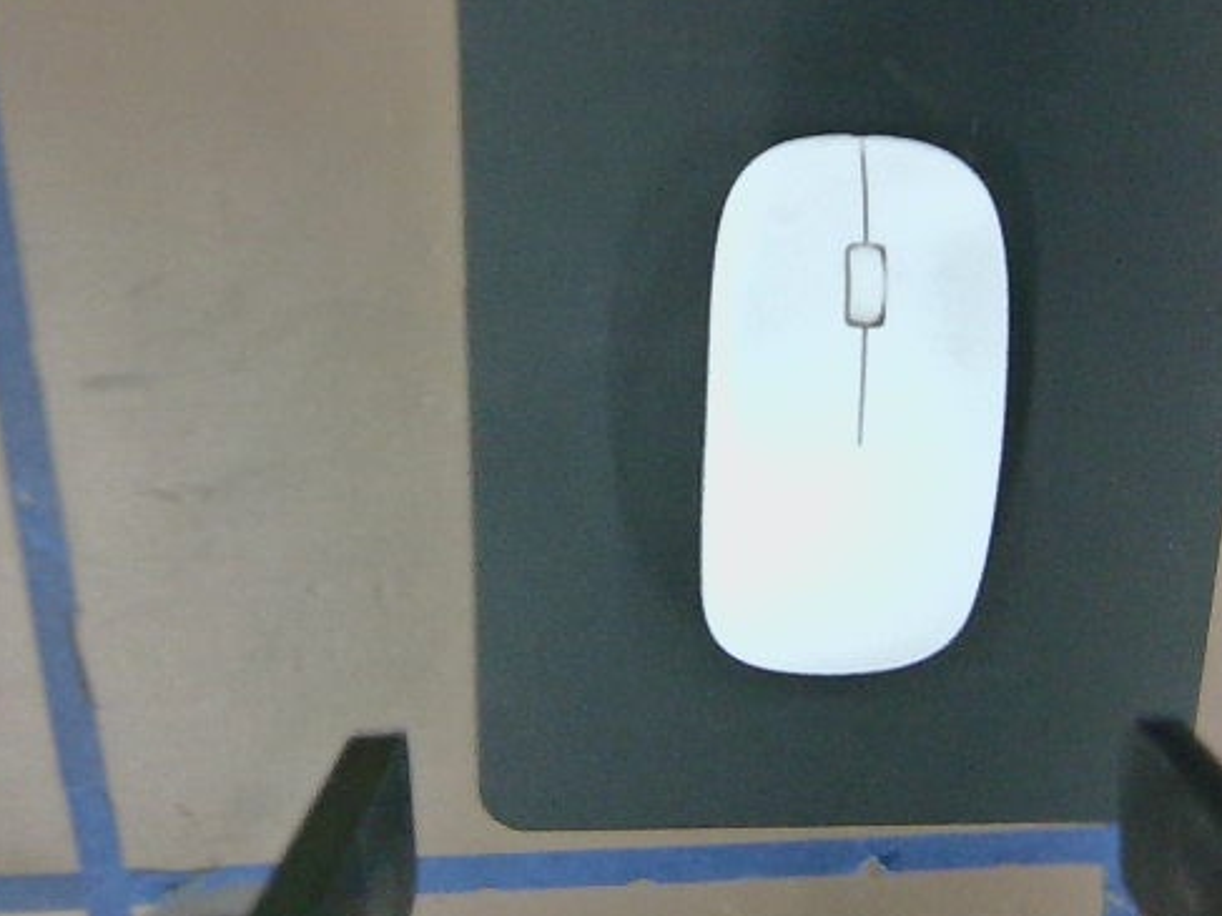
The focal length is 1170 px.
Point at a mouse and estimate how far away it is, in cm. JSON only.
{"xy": [859, 257], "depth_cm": 21.7}
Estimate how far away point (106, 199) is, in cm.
22.8
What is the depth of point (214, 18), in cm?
22.0
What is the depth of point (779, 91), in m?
0.23
